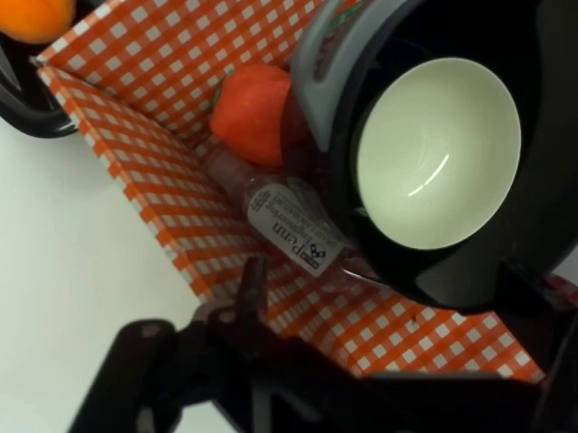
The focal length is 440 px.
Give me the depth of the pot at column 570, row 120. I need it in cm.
The depth is 16.6 centimetres.
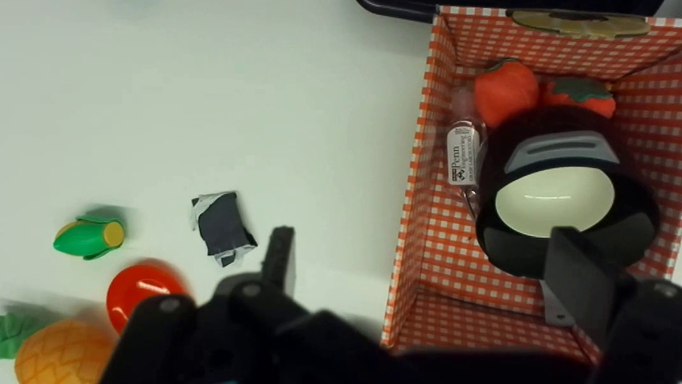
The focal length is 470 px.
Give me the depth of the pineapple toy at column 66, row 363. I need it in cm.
The depth is 46.3 centimetres.
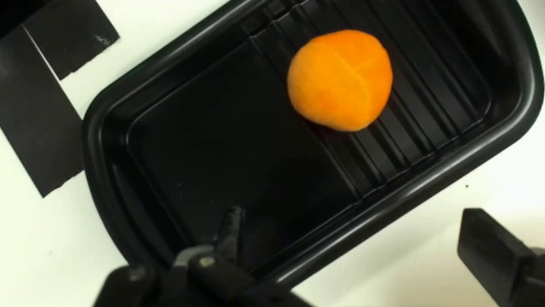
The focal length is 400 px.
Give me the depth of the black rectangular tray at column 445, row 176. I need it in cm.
The depth is 21.8 centimetres.
